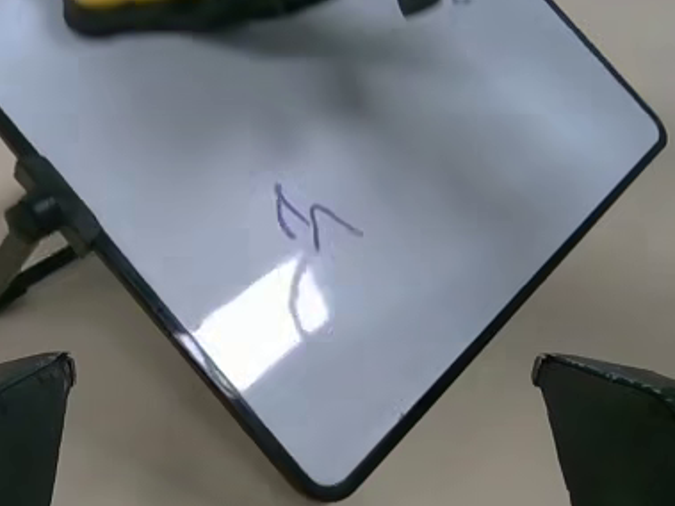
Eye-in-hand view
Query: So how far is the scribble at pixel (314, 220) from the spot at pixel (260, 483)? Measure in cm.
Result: 9.0 cm
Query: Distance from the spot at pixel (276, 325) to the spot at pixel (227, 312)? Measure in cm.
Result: 1.7 cm
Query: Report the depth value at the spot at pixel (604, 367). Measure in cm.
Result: 9.6 cm
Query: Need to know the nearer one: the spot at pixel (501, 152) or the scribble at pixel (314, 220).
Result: The scribble at pixel (314, 220)
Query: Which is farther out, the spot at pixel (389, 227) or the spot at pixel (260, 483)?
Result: The spot at pixel (389, 227)
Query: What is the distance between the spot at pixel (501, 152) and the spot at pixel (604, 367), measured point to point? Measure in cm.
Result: 22.4 cm
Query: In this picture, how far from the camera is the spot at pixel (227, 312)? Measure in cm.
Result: 21.4 cm
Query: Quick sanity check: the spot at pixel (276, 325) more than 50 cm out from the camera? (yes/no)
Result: No
